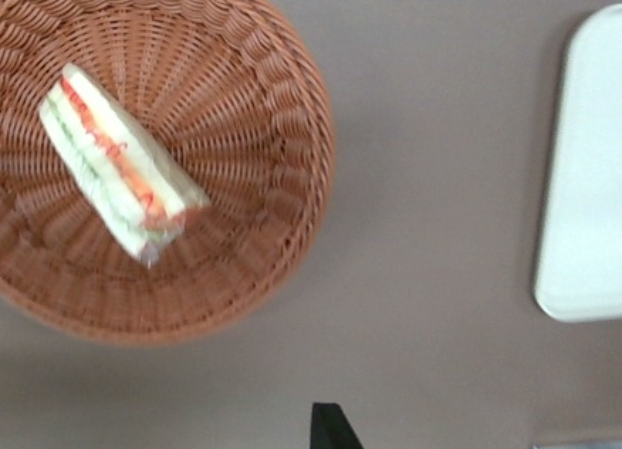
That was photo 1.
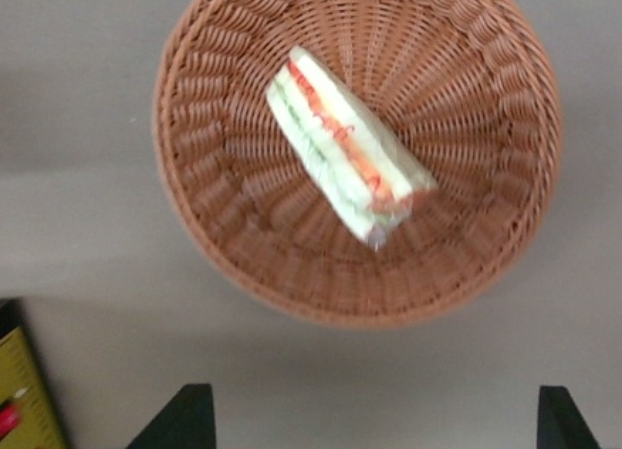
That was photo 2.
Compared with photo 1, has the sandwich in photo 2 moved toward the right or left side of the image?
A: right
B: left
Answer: A
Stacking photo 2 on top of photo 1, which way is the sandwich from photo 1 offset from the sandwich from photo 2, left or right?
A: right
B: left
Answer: B
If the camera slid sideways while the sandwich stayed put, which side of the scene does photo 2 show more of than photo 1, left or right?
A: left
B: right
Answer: A
